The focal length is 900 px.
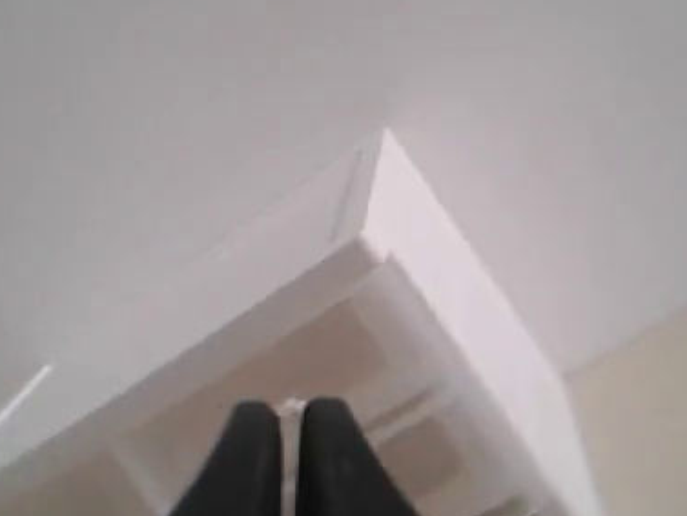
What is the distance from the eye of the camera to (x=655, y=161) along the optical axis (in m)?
0.645

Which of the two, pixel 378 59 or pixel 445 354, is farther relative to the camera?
pixel 378 59

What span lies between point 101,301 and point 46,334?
0.058 metres

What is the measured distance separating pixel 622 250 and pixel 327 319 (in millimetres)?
307

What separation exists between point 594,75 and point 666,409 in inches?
8.94

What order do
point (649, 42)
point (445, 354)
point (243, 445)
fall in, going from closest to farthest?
point (243, 445)
point (445, 354)
point (649, 42)

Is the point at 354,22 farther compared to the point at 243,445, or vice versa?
the point at 354,22

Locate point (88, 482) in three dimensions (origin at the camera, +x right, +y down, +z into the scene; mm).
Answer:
(-137, 120, 482)

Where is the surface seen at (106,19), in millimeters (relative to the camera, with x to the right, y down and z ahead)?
(-172, -173, 639)

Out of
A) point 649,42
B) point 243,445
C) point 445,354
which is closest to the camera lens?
point 243,445

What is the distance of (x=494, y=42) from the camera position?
0.626m

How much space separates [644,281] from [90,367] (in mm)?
401

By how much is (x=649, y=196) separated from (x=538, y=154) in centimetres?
8.3

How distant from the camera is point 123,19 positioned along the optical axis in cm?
63.8

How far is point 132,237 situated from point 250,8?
20.0 cm

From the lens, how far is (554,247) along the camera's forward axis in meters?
0.671

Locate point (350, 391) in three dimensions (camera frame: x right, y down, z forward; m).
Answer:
(0.004, 0.068, 0.464)

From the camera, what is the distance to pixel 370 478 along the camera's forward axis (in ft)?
0.312

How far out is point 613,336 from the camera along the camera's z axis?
691 millimetres

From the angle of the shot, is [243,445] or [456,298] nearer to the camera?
[243,445]

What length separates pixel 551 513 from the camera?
0.477 metres

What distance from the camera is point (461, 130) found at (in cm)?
64.8

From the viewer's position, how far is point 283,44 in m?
0.636
